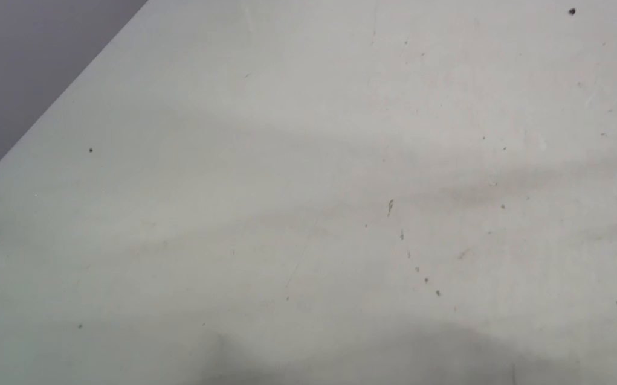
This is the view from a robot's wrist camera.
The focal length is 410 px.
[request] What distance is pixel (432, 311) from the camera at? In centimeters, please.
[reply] 14.0
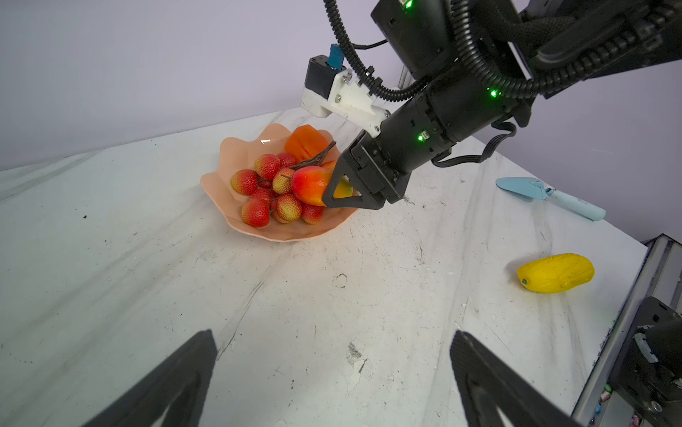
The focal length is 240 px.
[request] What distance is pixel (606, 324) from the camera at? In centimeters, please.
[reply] 34.9
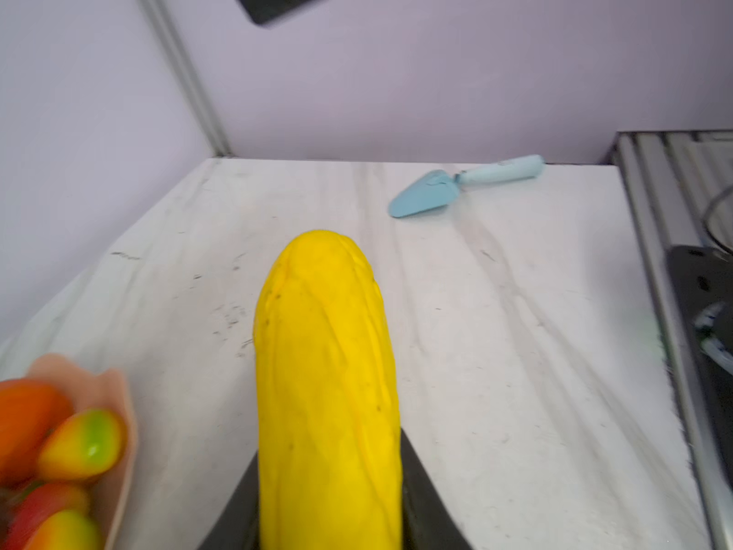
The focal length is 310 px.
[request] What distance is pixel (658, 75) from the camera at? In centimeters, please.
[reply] 40.7
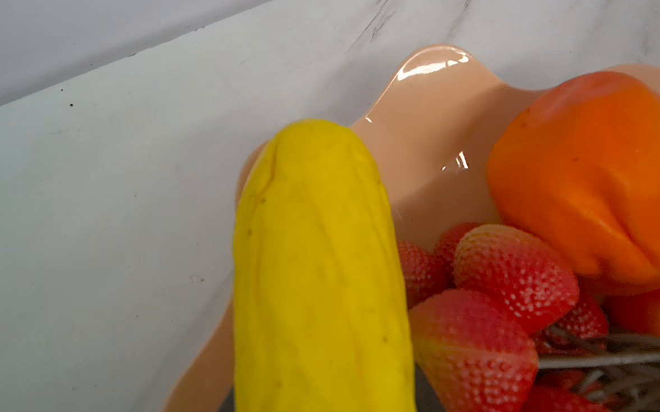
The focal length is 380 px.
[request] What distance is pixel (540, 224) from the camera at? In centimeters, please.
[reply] 13.6
